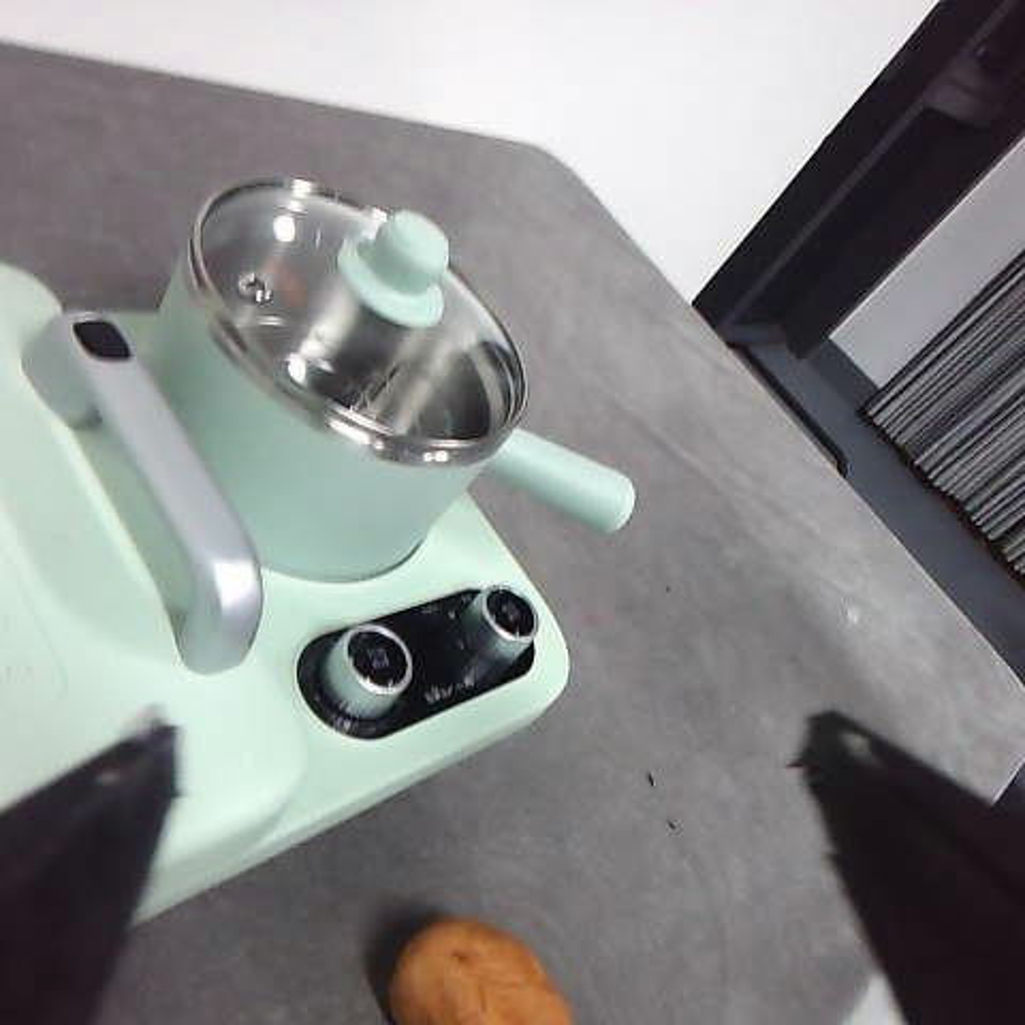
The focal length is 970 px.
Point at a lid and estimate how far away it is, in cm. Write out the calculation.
Location: (338, 300)
Edge pixels: (207, 203), (516, 424)
Span in the image = sqrt((516 - 207)**2 + (424 - 203)**2) = 380 px
Physical span ~ 15.7 cm
Distance = focal length * physical span / span in the image = 970 * 15.7 / 380 = 40.1 cm
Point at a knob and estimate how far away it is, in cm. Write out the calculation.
Location: (366, 671)
Edge pixels: (333, 704), (398, 639)
Span in the image = sqrt((398 - 333)**2 + (704 - 639)**2) = 92 px
Physical span ~ 3.7 cm
Distance = focal length * physical span / span in the image = 970 * 3.7 / 92 = 39.0 cm
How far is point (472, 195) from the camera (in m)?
0.908
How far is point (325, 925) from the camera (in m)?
0.385
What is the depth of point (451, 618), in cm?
44.9
